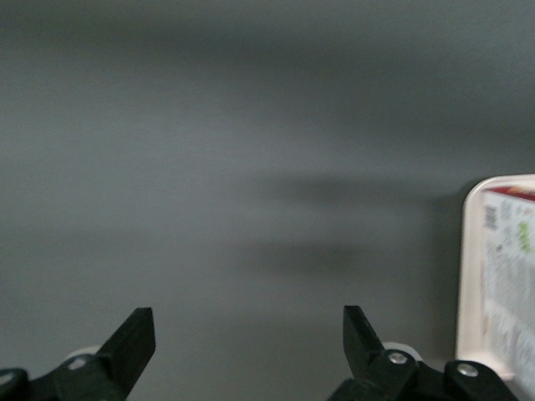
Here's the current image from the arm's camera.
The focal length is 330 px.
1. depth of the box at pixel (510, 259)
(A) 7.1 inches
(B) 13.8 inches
B
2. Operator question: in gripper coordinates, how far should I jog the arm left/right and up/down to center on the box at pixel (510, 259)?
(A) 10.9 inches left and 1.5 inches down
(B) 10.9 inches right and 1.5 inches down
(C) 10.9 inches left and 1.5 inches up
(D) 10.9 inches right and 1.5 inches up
B
